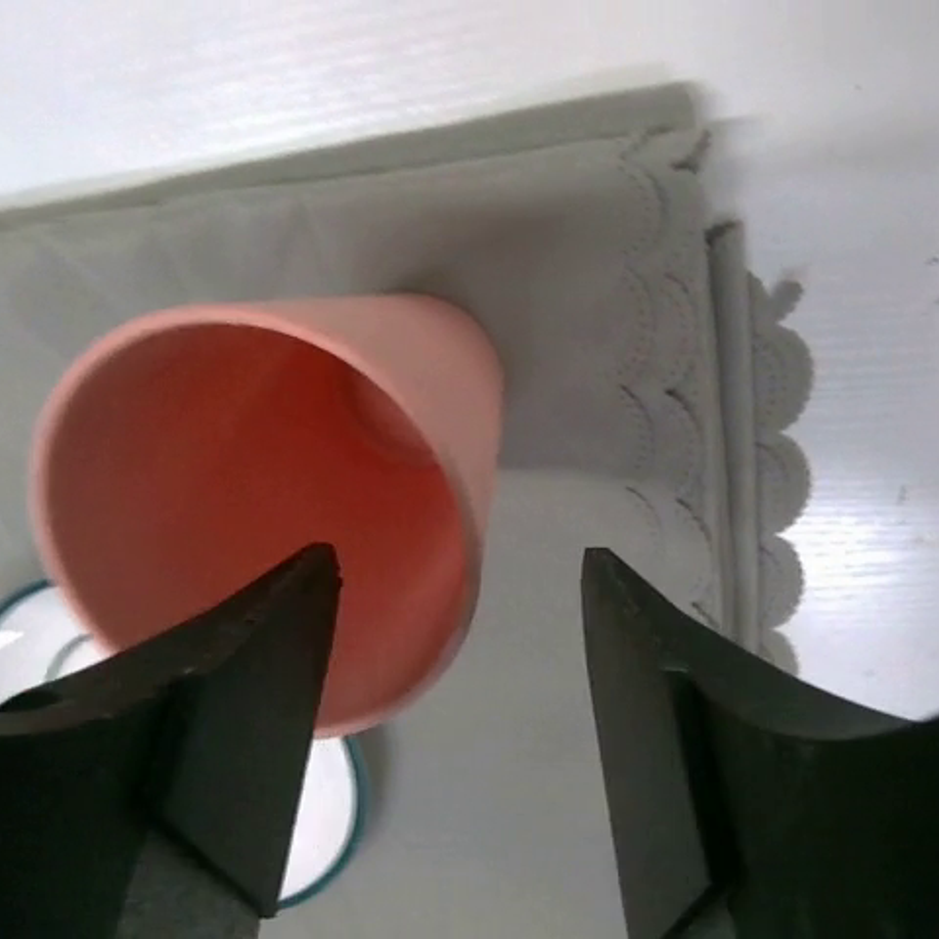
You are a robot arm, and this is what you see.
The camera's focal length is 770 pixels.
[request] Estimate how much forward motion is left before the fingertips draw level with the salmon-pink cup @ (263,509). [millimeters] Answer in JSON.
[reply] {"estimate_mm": 40}
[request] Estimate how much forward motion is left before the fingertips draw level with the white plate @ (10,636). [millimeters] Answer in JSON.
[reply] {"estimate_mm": 66}
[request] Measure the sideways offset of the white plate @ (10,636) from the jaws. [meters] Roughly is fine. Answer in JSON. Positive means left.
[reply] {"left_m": 0.19}
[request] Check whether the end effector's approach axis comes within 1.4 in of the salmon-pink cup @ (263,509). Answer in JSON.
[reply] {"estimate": false}
